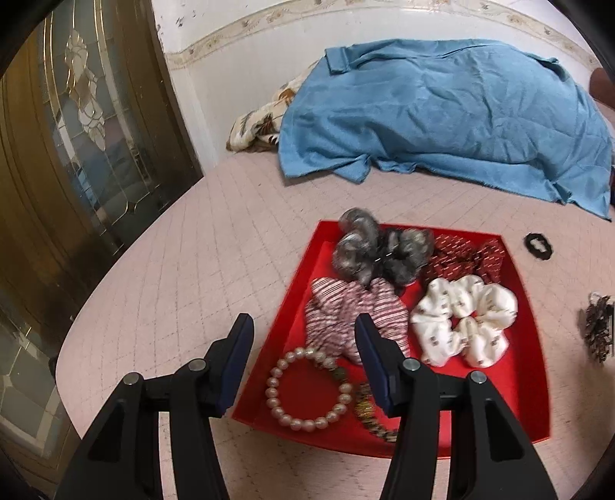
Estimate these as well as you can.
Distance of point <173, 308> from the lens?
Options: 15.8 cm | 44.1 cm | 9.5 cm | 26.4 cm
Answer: 26.4 cm
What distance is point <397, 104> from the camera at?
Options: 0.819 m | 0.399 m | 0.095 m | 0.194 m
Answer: 0.399 m
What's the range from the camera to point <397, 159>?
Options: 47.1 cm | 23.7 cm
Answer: 47.1 cm
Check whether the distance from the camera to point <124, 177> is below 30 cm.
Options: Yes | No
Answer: No
